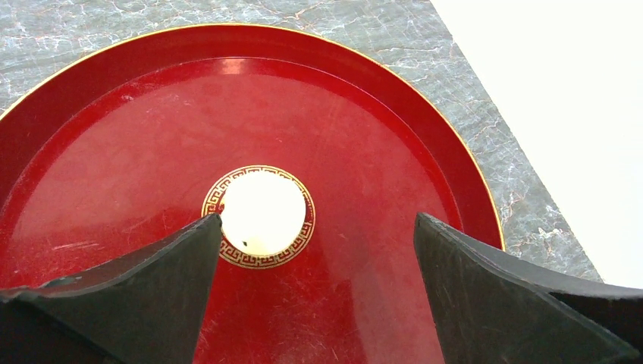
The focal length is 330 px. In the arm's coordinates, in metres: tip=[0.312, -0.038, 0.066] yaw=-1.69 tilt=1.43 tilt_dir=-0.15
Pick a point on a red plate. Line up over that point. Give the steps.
Red plate: at (202, 101)
Going straight down, the gripper lands at: (300, 259)
Error right in the image ≈ -0.076 m
Error up in the image ≈ 0.111 m
Image right, in the arm's axes = (cos(yaw), sin(yaw)) = (cos(-1.69), sin(-1.69)) = (-0.119, -0.993)
Image up, in the arm's axes = (-sin(yaw), cos(yaw)) = (0.993, -0.119)
Move = error right × image right + error up × image up = -0.076 × (-0.119, -0.993) + 0.111 × (0.993, -0.119) = (0.119, 0.062) m
Target = tip + move = (0.312, -0.038) + (0.119, 0.062) = (0.431, 0.024) m
Length of the move = √(0.119² + 0.062²) = 0.134 m
Lined up before moving (within 0.02 m)? 0.134 ≥ 0.02, so no
